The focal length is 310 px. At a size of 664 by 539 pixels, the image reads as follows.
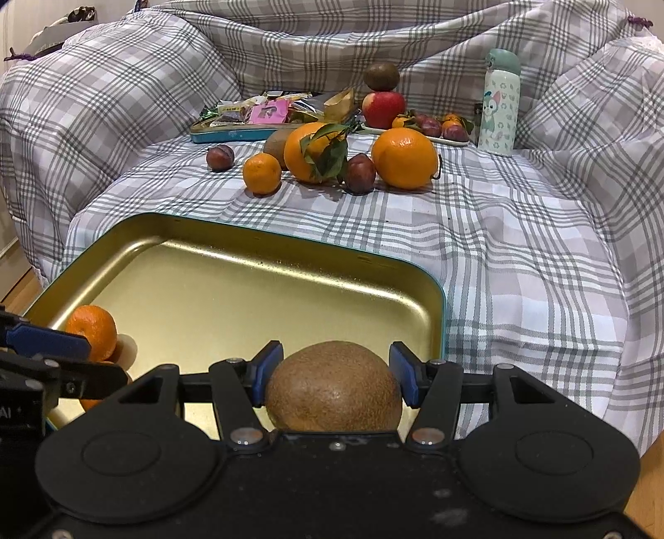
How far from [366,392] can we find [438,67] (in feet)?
1.920

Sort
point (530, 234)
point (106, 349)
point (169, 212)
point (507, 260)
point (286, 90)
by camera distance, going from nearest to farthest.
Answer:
point (106, 349)
point (507, 260)
point (530, 234)
point (169, 212)
point (286, 90)

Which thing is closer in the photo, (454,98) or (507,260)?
(507,260)

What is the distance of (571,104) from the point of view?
13.25 inches

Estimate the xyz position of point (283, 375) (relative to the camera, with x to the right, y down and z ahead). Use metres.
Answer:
(-0.019, 0.035, 0.099)

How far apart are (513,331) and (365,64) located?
57.0cm

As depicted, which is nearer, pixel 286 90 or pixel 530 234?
pixel 530 234

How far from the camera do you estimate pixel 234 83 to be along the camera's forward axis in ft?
1.958

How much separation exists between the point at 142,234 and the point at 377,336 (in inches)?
9.99

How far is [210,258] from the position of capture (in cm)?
26.0

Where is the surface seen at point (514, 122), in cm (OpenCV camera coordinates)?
(29.4, -25.3, 41.7)

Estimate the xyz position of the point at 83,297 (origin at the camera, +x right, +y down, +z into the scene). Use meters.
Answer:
(-0.238, 0.023, 0.214)

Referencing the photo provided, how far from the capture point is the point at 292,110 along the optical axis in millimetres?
481

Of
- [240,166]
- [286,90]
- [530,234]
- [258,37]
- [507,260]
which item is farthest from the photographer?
[286,90]

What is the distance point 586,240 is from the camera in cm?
24.8

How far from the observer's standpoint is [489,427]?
0.180 feet

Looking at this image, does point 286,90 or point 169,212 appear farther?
point 286,90

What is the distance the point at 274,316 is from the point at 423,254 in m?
0.126

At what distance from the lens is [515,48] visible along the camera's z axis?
382 mm

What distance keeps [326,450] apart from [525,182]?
0.443 m

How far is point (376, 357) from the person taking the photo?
0.364 feet

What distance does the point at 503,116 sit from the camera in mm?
413

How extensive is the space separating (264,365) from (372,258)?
0.452 ft
